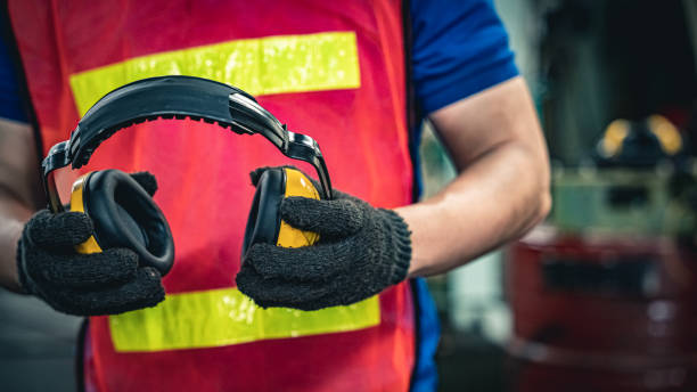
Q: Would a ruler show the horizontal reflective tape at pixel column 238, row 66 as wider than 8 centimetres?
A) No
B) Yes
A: A
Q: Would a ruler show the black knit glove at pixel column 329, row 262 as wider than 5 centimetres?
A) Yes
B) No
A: A
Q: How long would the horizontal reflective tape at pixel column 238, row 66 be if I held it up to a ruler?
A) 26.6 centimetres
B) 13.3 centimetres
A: A
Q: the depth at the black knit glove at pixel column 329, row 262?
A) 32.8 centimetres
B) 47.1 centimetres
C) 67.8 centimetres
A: C
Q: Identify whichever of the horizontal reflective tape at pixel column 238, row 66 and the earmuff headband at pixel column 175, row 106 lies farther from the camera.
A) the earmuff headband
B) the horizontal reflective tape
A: B
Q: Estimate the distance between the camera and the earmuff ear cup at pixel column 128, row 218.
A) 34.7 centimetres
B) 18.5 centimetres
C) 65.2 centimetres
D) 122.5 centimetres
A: C
